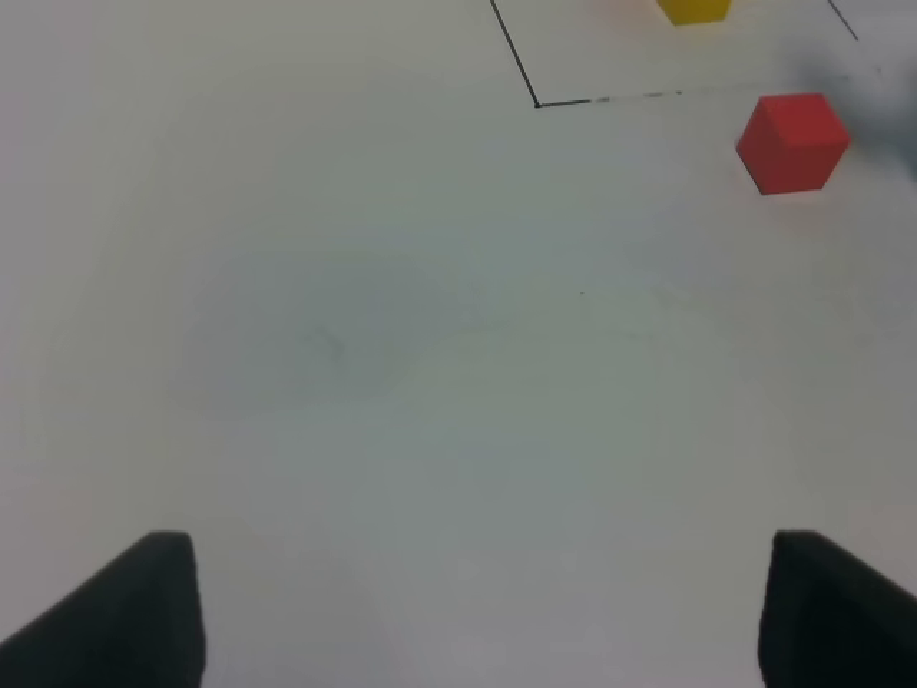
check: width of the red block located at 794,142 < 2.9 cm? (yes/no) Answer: No
